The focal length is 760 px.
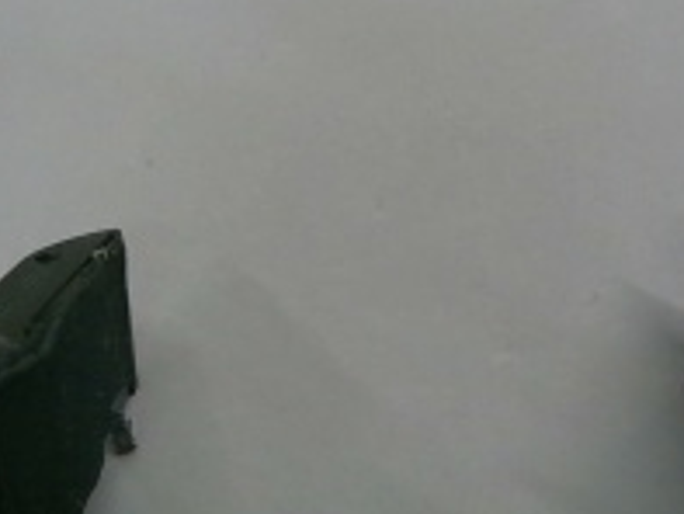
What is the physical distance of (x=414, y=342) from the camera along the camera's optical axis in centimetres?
11.5

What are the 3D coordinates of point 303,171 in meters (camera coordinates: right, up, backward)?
(-0.006, 0.014, -0.128)

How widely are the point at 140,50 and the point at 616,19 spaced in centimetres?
9.0

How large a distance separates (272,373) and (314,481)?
17 mm

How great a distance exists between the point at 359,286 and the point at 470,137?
1.35 inches

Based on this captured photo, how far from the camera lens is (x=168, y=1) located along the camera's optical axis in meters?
0.144

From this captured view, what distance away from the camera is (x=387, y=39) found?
0.140 m

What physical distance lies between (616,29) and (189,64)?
0.081 meters

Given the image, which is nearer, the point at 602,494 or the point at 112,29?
the point at 602,494

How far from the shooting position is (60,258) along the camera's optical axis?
0.278 ft

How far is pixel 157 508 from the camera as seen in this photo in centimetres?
10.5

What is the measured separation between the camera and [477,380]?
0.370ft

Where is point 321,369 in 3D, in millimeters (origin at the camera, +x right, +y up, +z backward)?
(-3, -17, -114)

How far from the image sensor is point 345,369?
0.114 m

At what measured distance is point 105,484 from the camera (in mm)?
107

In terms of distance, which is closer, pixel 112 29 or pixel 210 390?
pixel 210 390

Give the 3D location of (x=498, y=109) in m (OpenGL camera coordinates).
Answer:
(0.028, 0.026, -0.134)

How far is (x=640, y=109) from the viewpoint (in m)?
0.133

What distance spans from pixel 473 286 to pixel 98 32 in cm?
8.4
